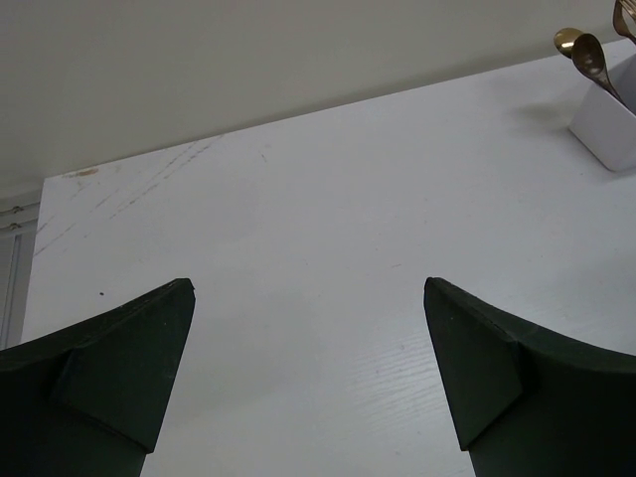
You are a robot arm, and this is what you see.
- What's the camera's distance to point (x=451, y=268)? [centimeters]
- 41 centimeters
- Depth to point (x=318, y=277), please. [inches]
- 16 inches
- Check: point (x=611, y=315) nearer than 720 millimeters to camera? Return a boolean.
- true
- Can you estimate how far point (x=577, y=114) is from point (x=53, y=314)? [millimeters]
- 662 millimeters
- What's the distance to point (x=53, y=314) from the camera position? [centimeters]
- 41 centimeters
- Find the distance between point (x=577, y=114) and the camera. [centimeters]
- 49 centimeters
